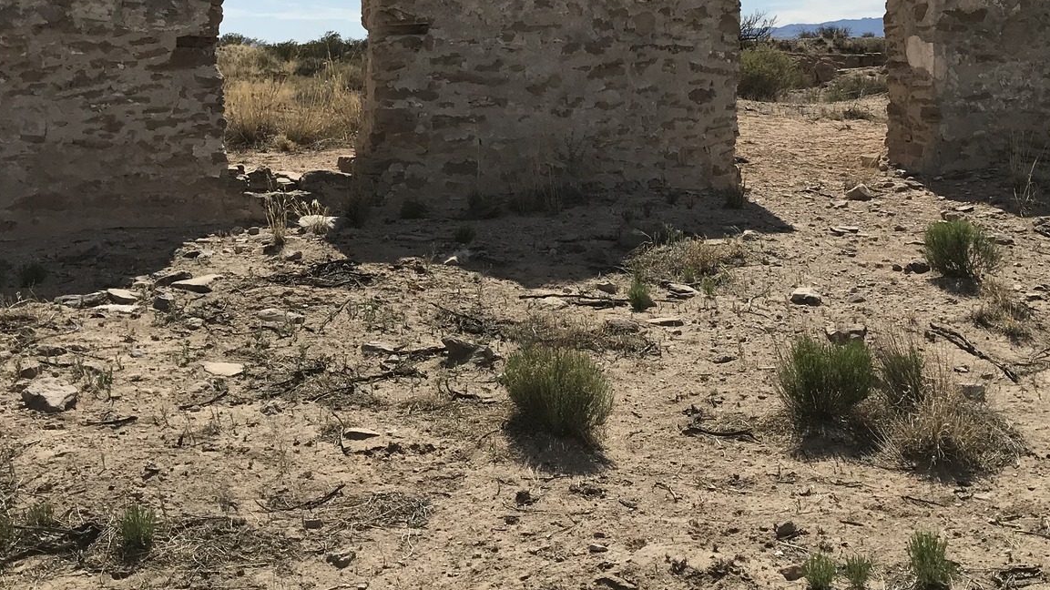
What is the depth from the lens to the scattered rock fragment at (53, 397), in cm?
567.7
